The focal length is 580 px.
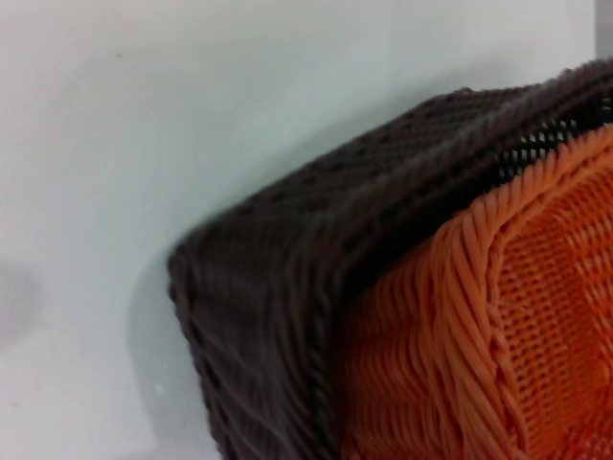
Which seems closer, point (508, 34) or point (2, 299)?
point (2, 299)

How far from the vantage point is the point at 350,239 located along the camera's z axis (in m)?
0.18

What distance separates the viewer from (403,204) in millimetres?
195

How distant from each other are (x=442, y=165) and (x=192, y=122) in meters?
0.10

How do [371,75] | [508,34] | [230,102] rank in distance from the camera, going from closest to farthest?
[230,102], [371,75], [508,34]

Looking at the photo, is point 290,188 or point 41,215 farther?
point 290,188

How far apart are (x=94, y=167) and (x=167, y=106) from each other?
0.04 m

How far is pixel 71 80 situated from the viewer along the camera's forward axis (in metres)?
0.20

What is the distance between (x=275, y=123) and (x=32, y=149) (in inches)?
4.22

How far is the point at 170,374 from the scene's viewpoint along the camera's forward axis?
0.25 meters

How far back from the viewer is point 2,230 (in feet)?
0.63

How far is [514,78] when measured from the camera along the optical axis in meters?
0.42

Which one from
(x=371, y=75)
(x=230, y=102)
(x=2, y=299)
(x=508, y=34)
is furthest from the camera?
(x=508, y=34)

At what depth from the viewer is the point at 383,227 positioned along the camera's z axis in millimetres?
187

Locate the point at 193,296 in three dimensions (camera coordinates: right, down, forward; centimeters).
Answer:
(-4.6, 2.5, 22.4)

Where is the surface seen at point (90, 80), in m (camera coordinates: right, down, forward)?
(-0.077, -0.052, 0.201)

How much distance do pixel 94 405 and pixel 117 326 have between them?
32mm

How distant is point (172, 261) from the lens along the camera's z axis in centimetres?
23.7

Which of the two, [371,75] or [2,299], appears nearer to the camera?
[2,299]

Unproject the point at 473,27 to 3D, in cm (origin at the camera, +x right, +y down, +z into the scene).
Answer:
(10.1, -12.9, 36.9)

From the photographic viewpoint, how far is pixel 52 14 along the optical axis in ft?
0.62

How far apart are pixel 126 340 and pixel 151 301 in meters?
0.02

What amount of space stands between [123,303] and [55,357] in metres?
0.03
